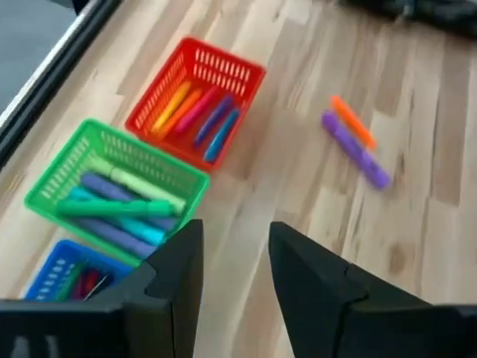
- offset from gripper axis to the blue basket at <70, 253>: 14.9 centimetres to the left, then 11.5 centimetres down
- the green basket at <98, 140> horizontal side vs hand: left
- axial distance tip to the green basket at <98, 140>: 26.1 centimetres
